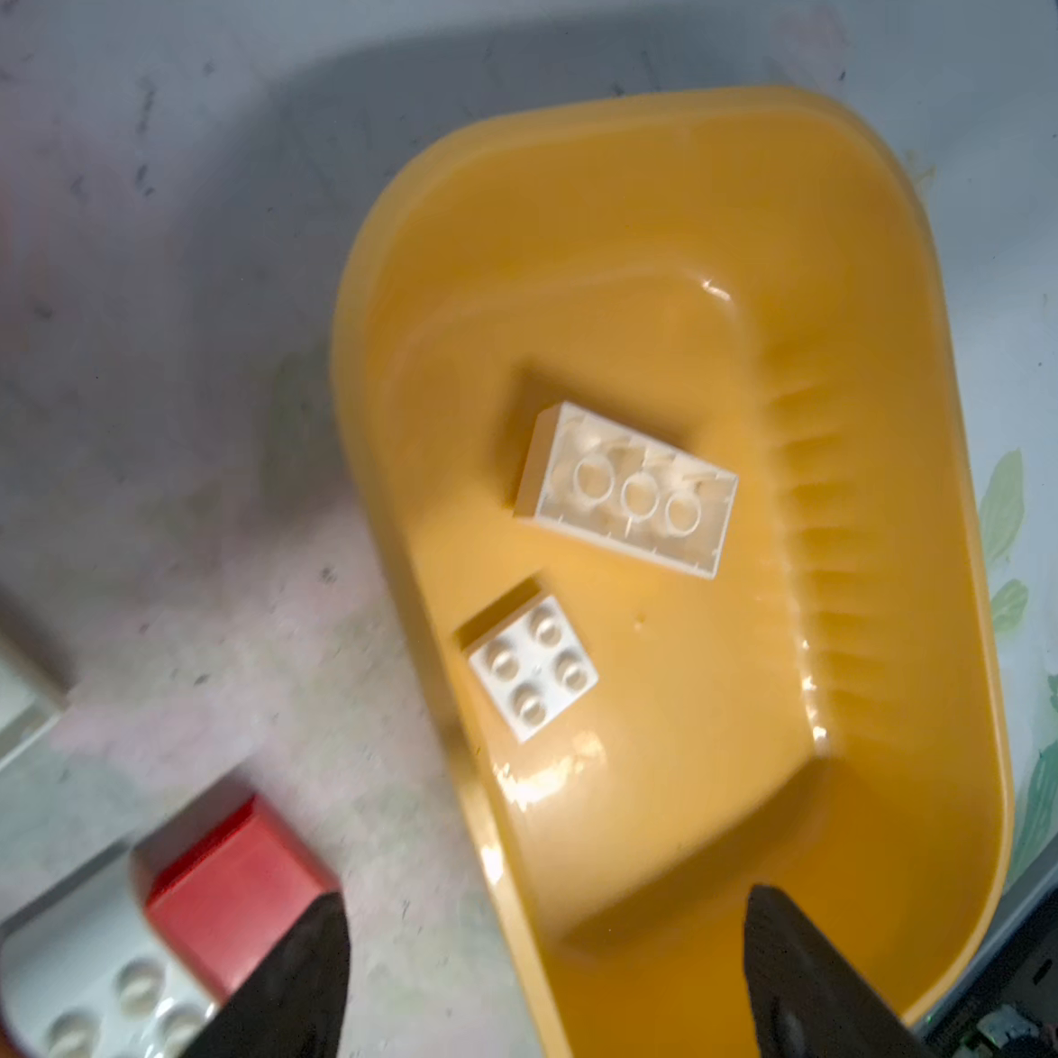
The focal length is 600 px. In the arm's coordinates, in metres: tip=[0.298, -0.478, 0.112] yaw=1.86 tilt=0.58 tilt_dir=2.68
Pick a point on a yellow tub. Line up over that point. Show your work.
Yellow tub: at (654, 259)
Spot straight below the gripper: (404, 728)
Error right in the picture ≈ 0.078 m
Error up in the picture ≈ 0.135 m
Picture right, in the arm's axes = (cos(yaw), sin(yaw)) = (cos(1.86), sin(1.86)) = (-0.285, 0.958)
Picture up, in the arm's axes = (-sin(yaw), cos(yaw)) = (-0.958, -0.285)
Move = error right · picture right + error up · picture up = 0.078 · (-0.285, 0.958) + 0.135 · (-0.958, -0.285) = (-0.152, 0.036) m
New position = tip + move = (0.298, -0.478) + (-0.152, 0.036) = (0.146, -0.442) m
Distance to move = √((-0.152)² + 0.036²) = 0.156 m
Lined up before the move (within 0.02 m)? 0.156 ≥ 0.02, so no
